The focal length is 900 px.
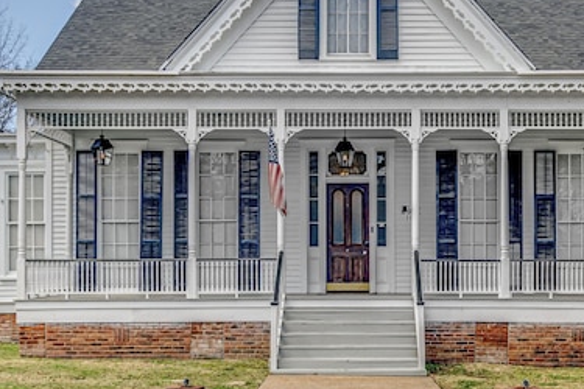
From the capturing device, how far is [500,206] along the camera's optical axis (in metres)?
15.5

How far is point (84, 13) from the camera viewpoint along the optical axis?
1878 centimetres

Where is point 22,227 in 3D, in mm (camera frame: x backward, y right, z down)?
(-15455, -4519, 553)

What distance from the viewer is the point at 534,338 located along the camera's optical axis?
47.0 feet

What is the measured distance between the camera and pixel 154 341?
14856 millimetres

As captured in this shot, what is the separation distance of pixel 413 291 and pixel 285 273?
2787 millimetres

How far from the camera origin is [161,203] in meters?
16.9

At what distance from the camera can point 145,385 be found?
12.0 metres

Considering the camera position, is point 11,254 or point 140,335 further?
point 11,254

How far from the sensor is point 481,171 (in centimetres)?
1652

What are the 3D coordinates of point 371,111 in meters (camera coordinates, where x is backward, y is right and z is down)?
(-14.83, 1.31, -1.38)

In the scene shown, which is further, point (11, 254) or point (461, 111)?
point (11, 254)

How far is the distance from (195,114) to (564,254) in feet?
23.5

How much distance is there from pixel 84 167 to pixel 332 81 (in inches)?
211

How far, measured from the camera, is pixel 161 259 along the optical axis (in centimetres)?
1557

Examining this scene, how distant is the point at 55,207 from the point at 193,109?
430 centimetres

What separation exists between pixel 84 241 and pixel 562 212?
29.0ft

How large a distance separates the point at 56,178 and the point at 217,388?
7542mm

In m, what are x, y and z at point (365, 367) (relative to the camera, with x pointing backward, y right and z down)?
(-13.17, 1.06, 2.51)

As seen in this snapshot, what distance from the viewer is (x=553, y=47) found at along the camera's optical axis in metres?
16.9
